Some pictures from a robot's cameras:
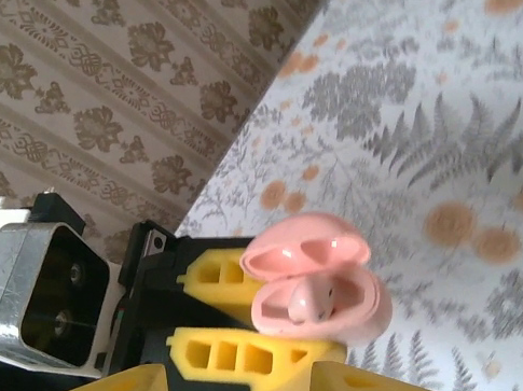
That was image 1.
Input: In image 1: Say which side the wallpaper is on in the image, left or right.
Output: left
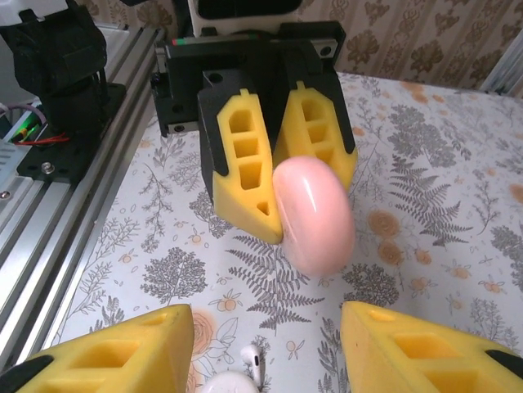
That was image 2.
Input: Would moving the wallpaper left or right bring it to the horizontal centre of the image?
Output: left
